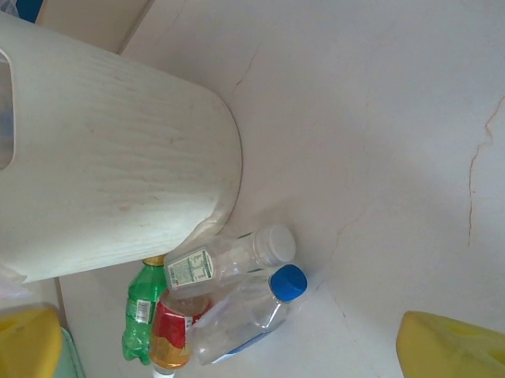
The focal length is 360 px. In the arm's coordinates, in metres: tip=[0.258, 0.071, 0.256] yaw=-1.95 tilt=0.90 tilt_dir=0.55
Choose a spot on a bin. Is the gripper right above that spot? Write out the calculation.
Bin: pixel (96, 161)
Spot straight below the gripper: (463, 249)
Error right in the picture ≈ -0.208 m
Error up in the picture ≈ 0.067 m
Picture right, in the arm's axes = (cos(yaw), sin(yaw)) = (cos(-1.95), sin(-1.95)) = (-0.370, -0.929)
Picture up, in the arm's axes = (-sin(yaw), cos(yaw)) = (0.929, -0.370)
Move = error right × picture right + error up × picture up = -0.208 × (-0.370, -0.929) + 0.067 × (0.929, -0.370) = (0.139, 0.168) m
New position = tip + move = (0.258, 0.071) + (0.139, 0.168) = (0.397, 0.239) m
Length of the move = √(0.139² + 0.168²) = 0.218 m
Lined up (within 0.02 m)? 0.218 ≥ 0.02, so no
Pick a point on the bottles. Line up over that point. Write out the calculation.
Bottles: pixel (226, 258)
Spot straight below the gripper: (463, 249)
Error right in the picture ≈ -0.196 m
Error up in the picture ≈ -0.021 m
Picture right, in the arm's axes = (cos(yaw), sin(yaw)) = (cos(-1.95), sin(-1.95)) = (-0.370, -0.929)
Picture up, in the arm's axes = (-sin(yaw), cos(yaw)) = (0.929, -0.370)
Move = error right × picture right + error up × picture up = -0.196 × (-0.370, -0.929) + (-0.021) × (0.929, -0.370) = (0.053, 0.190) m
New position = tip + move = (0.258, 0.071) + (0.053, 0.190) = (0.311, 0.261) m
Length of the move = √(0.053² + 0.190²) = 0.197 m
Lined up to begin with (within 0.02 m)? 0.197 ≥ 0.02, so no
